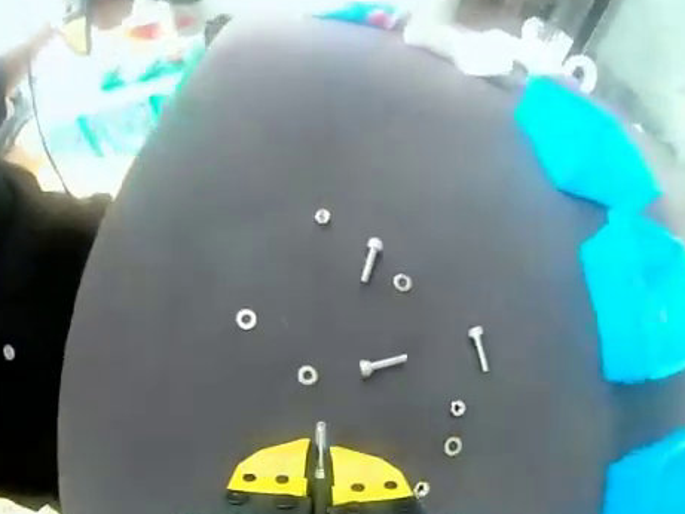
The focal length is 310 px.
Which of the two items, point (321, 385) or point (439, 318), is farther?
point (439, 318)

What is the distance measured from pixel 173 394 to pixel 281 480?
88mm

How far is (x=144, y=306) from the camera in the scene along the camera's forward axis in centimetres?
14.6

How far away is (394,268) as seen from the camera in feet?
0.565

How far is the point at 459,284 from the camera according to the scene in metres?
0.172

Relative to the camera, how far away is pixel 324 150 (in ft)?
0.692

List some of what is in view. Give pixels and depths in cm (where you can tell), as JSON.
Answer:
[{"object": "dark table", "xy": [193, 228], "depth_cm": 17.2}, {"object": "small screw", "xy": [320, 446]}]

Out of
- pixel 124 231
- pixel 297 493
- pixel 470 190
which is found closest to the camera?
pixel 297 493

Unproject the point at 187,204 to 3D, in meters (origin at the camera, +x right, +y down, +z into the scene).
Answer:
(-0.096, -0.036, 0.180)

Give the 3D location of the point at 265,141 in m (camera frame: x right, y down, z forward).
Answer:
(-0.054, -0.084, 0.211)

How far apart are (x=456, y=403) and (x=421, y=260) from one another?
0.081m

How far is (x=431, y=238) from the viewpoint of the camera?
0.185 m

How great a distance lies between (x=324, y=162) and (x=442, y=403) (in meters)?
0.163

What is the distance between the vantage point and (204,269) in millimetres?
160

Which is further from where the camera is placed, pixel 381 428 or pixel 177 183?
pixel 177 183

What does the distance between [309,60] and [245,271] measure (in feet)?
0.800

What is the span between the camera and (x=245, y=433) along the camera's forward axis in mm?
123

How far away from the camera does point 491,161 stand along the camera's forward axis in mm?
231
